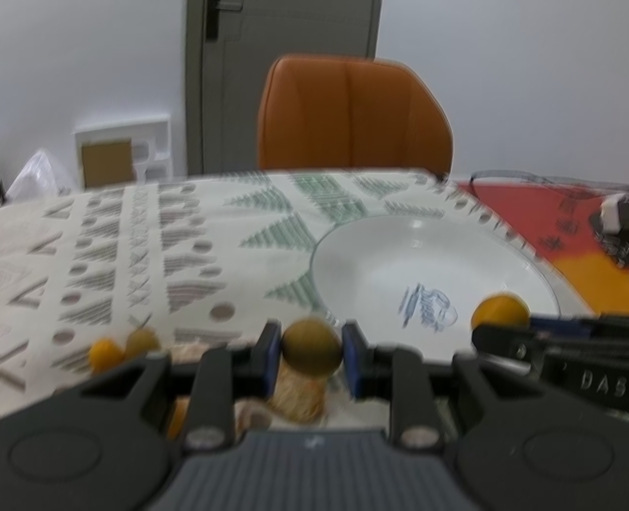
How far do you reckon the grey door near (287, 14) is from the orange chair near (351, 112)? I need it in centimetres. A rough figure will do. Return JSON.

{"result_cm": 96}

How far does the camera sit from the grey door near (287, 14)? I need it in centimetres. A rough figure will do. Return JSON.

{"result_cm": 134}

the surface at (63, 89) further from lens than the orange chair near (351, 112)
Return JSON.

{"result": true}

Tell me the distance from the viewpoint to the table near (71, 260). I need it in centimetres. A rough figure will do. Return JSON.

{"result_cm": 30}

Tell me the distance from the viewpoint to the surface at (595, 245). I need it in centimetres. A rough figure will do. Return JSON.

{"result_cm": 44}

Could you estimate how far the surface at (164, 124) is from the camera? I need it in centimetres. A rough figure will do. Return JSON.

{"result_cm": 143}

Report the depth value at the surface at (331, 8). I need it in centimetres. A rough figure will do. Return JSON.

{"result_cm": 138}

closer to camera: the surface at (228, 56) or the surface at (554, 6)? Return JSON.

{"result": "surface at (554, 6)"}

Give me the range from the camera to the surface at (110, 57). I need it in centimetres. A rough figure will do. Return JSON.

{"result_cm": 120}

